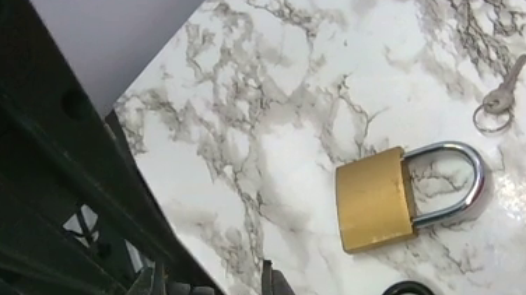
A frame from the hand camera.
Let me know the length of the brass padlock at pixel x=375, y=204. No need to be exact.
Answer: 0.10 m.
